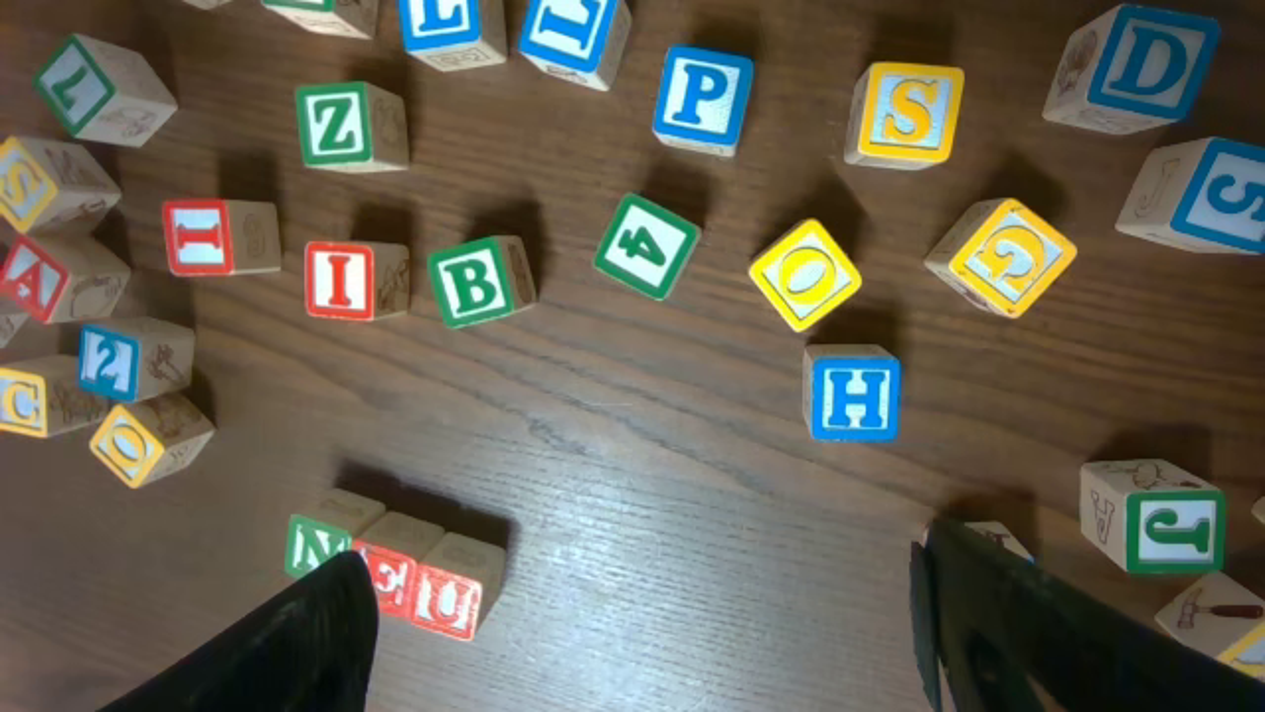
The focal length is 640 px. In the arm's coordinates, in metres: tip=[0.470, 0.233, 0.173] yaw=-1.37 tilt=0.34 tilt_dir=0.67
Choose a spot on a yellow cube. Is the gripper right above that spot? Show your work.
Yellow cube: at (1003, 256)
Going straight down, the gripper lands at: (695, 384)
Offset right in the picture ~ 0.104 m
Offset up in the picture ~ 0.052 m
Picture right, in the arm's axes = (cos(yaw), sin(yaw)) = (cos(-1.37), sin(-1.37)) = (0.199, -0.980)
Picture up, in the arm's axes = (-sin(yaw), cos(yaw)) = (0.980, 0.199)
Move = offset right * picture right + offset up * picture up = 0.104 * (0.199, -0.980) + 0.052 * (0.980, 0.199) = (0.072, -0.092) m
Goal = tip + move = (0.470, 0.233) + (0.072, -0.092) = (0.542, 0.141) m
Distance to move = sqrt(0.072**2 + (-0.092)**2) = 0.117 m
Lined up (within 0.02 m)? 0.117 >= 0.02, so no
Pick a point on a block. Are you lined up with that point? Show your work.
Block: at (1135, 62)
Going straight down, the gripper lands at: (695, 384)
Offset right in the picture ~ 0.136 m
Offset up in the picture ~ 0.112 m
Picture right, in the arm's axes = (cos(yaw), sin(yaw)) = (cos(-1.37), sin(-1.37)) = (0.199, -0.980)
Picture up, in the arm's axes = (-sin(yaw), cos(yaw)) = (0.980, 0.199)
Move = offset right * picture right + offset up * picture up = 0.136 * (0.199, -0.980) + 0.112 * (0.980, 0.199) = (0.137, -0.111) m
Goal = tip + move = (0.470, 0.233) + (0.137, -0.111) = (0.607, 0.122) m
Distance to move = sqrt(0.137**2 + (-0.111)**2) = 0.176 m
Lined up (within 0.02 m)? 0.176 >= 0.02, so no
